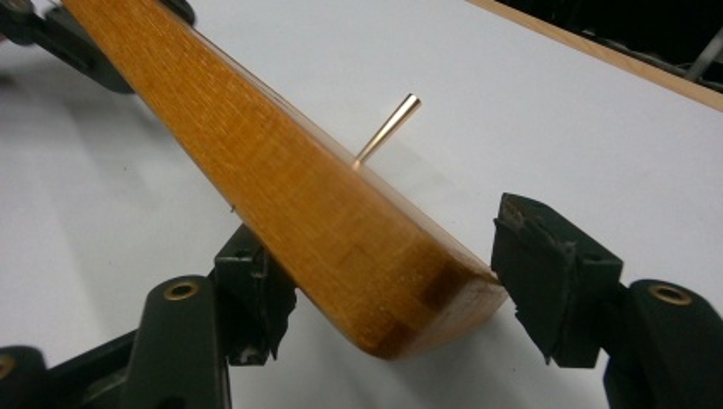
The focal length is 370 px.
### Range to the spot at (x=502, y=307)? [meters] Number only.
0.159

### Less than 0.3 meters between the lens and the spot at (x=87, y=190)? Return a boolean.
true

### I need the actual distance from the spot at (x=718, y=213) to the spot at (x=137, y=287), not the on-screen one. [meters] Number only.
0.303

### Note to self: check how much farther the spot at (x=718, y=213) is from the camera than the spot at (x=137, y=287). [meters] Number only.
0.054

### Which is closer: the spot at (x=561, y=302), the spot at (x=652, y=275)?
spot at (x=561, y=302)

### What's the distance from my viewpoint to the spot at (x=590, y=266)? [meters] Number only.
0.066

